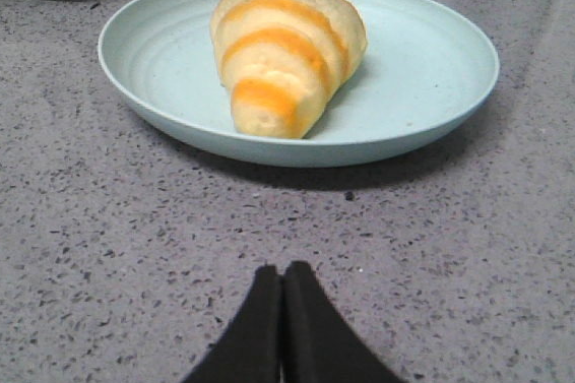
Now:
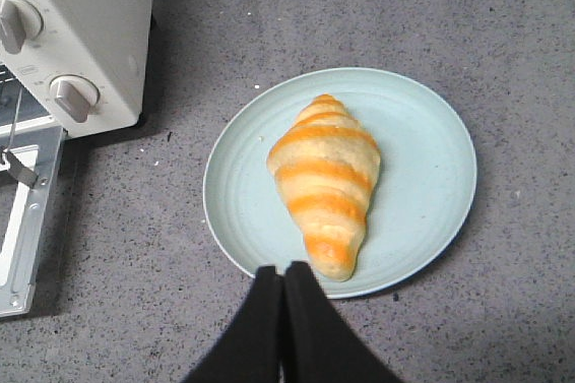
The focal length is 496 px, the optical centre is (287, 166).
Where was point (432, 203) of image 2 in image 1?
[424, 113]
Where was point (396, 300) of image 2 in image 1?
[349, 199]
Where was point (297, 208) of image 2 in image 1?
[235, 50]
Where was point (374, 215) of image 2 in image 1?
[340, 110]
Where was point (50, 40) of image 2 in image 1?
out of view
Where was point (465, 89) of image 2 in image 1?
hidden
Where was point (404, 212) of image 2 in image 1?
[384, 116]
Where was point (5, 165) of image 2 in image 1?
out of view
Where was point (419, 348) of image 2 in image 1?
[373, 262]
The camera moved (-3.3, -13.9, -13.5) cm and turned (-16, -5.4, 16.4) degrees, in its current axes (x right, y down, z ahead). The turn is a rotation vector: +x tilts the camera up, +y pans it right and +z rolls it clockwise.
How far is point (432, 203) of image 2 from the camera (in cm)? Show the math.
Same point in image 1: (424, 113)
Lens distortion: small
With the camera's turn undone = (424, 113) rotated by (16, 5.4, -16.4) degrees = (445, -87)
Parallax in y = -87 − 203 = -290 px
Pixels from centre = -87 − 166 = -253 px
Depth = (focal length × move down − pixels from centre × move ahead) ÷ parallax = (496 × (-13.9) − (-253) × (-13.5)) ÷ (-290) = (-6894.4 − 3415.5) ÷ (-290) = -10309.9 ÷ (-290) = 35.6 cm
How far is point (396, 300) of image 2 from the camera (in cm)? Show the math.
Same point in image 1: (349, 199)
Lens distortion: small
With the camera's turn undone = (349, 199) rotated by (16, 5.4, -16.4) degrees = (386, 33)
Parallax in y = 33 − 300 = -267 px
Pixels from centre = 33 − 166 = -133 px
Depth = (focal length × move down − pixels from centre × move ahead) ÷ parallax = (496 × (-13.9) − (-133) × (-13.5)) ÷ (-267) = (-6894.4 − 1795.5) ÷ (-267) = -8689.9 ÷ (-267) = 32.5 cm
